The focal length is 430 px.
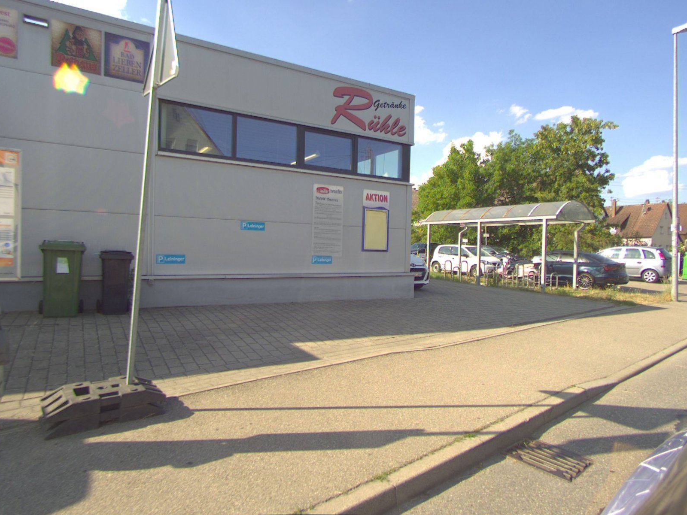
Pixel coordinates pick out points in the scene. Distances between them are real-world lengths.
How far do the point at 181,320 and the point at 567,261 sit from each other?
15.6 metres

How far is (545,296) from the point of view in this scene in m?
12.6

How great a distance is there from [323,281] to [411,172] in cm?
345

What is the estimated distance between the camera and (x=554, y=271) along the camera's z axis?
686 inches

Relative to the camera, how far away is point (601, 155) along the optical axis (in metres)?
34.9

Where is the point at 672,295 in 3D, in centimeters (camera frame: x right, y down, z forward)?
(1010, 112, 1398)

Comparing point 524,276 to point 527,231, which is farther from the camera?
point 527,231

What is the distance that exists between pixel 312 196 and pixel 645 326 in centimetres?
695

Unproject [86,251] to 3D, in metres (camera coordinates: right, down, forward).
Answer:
(-4.16, -0.10, 6.59)

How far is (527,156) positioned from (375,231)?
1270 inches

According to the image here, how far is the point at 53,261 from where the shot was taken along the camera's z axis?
18.7 feet

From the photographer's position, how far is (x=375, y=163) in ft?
37.5

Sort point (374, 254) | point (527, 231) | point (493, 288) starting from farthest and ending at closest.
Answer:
point (527, 231)
point (493, 288)
point (374, 254)

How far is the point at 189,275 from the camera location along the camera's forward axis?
7.39 m

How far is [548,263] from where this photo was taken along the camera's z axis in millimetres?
17658

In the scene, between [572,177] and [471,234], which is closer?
[572,177]

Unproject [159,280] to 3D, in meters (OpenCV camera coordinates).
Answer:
(-3.18, 0.38, 7.15)

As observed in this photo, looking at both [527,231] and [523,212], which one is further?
[527,231]

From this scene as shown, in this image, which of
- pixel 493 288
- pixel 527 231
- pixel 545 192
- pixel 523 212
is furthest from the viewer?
pixel 527 231

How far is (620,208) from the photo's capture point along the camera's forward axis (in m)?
77.3

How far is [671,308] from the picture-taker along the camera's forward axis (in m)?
11.7

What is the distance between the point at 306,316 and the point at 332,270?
2.11 meters

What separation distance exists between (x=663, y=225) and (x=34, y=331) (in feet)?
279
